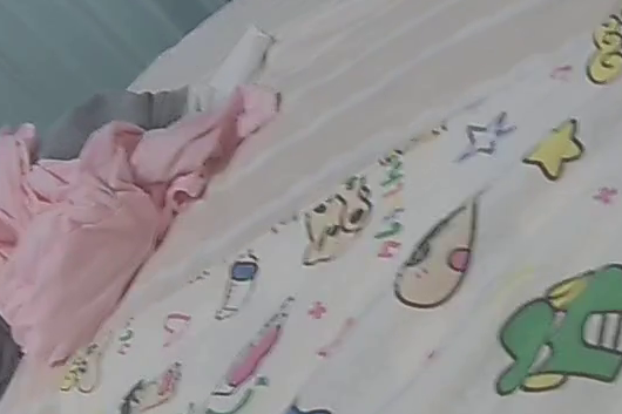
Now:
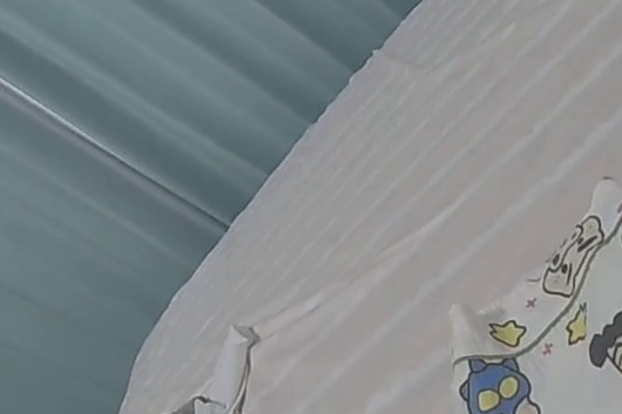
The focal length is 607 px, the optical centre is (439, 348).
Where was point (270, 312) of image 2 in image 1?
[300, 23]
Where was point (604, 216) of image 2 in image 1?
out of view
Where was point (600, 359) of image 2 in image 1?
out of view
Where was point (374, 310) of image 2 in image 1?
out of view
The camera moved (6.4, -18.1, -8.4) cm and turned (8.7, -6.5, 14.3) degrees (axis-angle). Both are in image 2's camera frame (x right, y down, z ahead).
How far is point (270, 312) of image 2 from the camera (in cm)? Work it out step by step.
In image 1: (300, 23)
Lens distortion: too large to triangulate
Depth by eye ~ 78.1 cm
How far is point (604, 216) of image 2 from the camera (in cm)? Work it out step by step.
In image 1: out of view, so can't triangulate
Depth by eye ~ 32.7 cm
